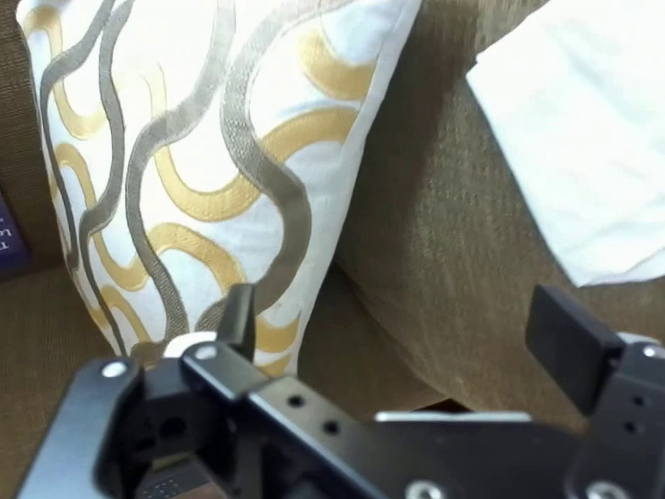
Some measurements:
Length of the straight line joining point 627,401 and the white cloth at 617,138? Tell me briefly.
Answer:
The actual distance between point 627,401 and the white cloth at 617,138 is close to 10.8 in.
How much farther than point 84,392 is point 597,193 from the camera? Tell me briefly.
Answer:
The depth gap between point 84,392 and the farther point 597,193 is 9.9 in.
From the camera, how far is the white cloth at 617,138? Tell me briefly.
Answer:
In this image, the depth of the white cloth at 617,138 is roughly 12.7 in.
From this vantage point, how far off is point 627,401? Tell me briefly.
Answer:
The distance from the camera to point 627,401 is 3.8 in.
